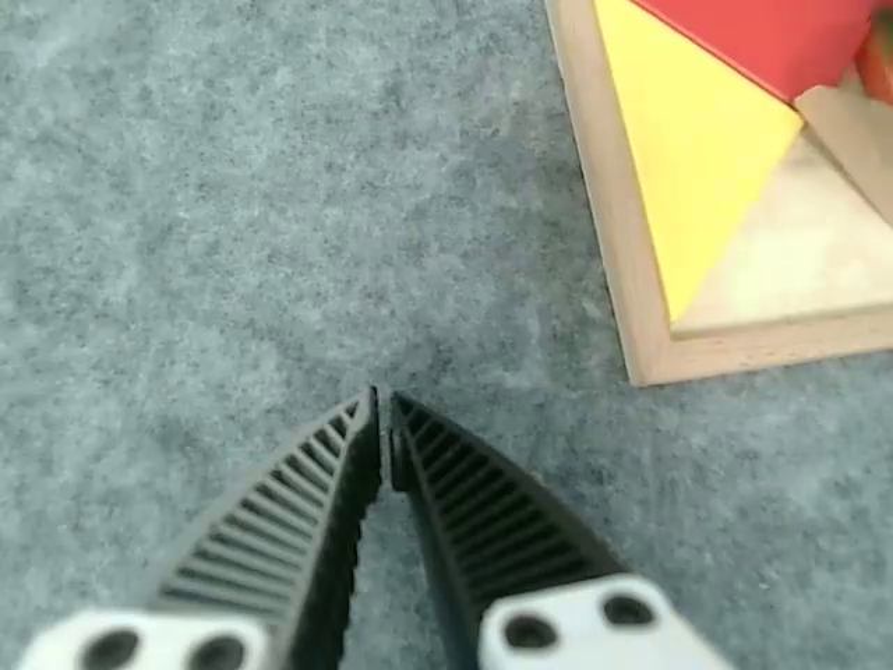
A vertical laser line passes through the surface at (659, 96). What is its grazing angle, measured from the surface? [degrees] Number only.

88

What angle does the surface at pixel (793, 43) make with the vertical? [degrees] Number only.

89

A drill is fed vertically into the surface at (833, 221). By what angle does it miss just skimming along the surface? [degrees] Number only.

89

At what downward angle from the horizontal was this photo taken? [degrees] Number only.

78

